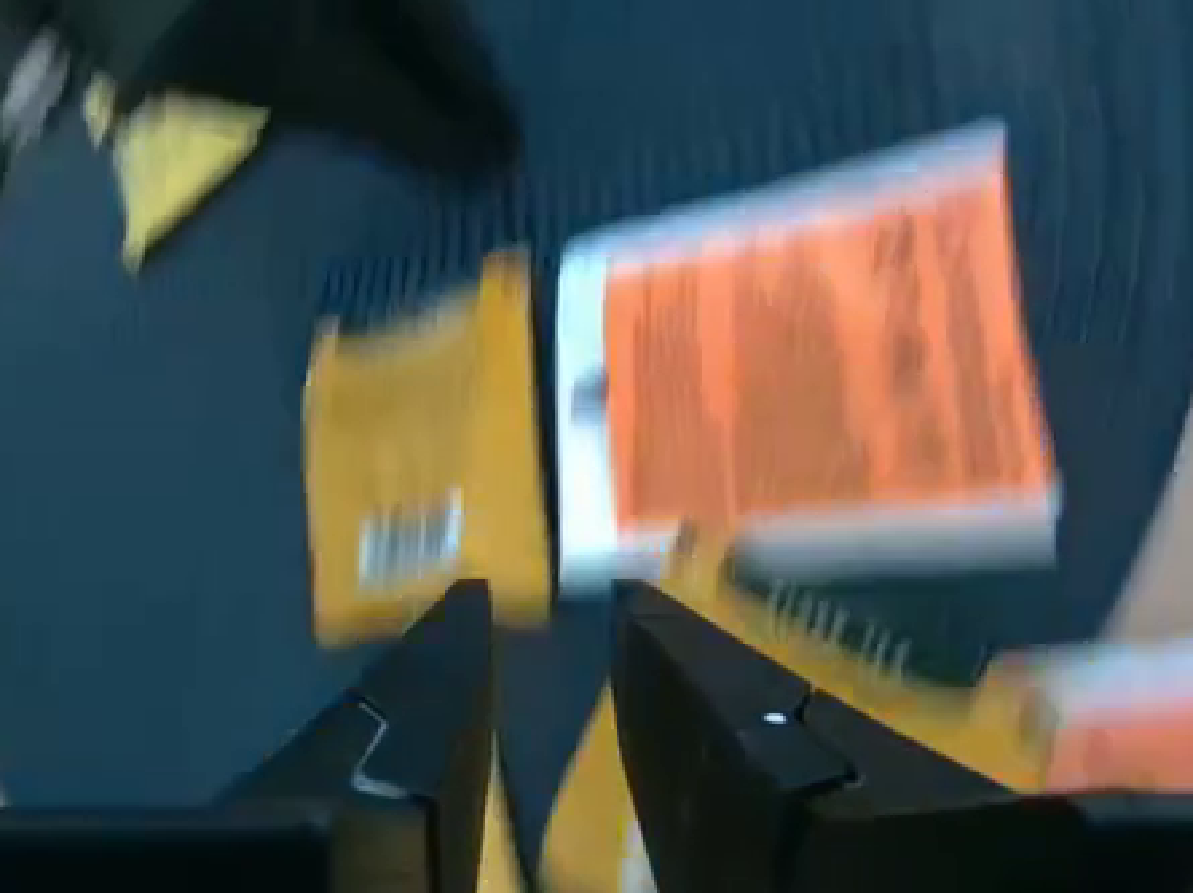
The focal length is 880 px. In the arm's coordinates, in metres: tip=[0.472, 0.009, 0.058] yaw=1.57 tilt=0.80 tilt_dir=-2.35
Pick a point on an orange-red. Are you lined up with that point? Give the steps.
Orange-red: at (808, 349)
Where the gripper would land if it went straight down: (742, 624)
Offset right in the picture ≈ 0.016 m
Offset up in the picture ≈ 0.047 m
Picture right, in the arm's axes = (cos(yaw), sin(yaw)) = (cos(1.57), sin(1.57)) = (0.001, 1.000)
Picture up, in the arm's axes = (-sin(yaw), cos(yaw)) = (-1.000, 0.001)
Move = offset right × picture right + offset up × picture up = 0.016 × (0.001, 1.000) + 0.047 × (-1.000, 0.001) = (-0.047, 0.016) m
Goal = tip + move = (0.472, 0.009) + (-0.047, 0.016) = (0.425, 0.025) m
Length of the move = √((-0.047)² + 0.016²) = 0.050 m
Lined up (within 0.02 m)? 0.050 ≥ 0.02, so no
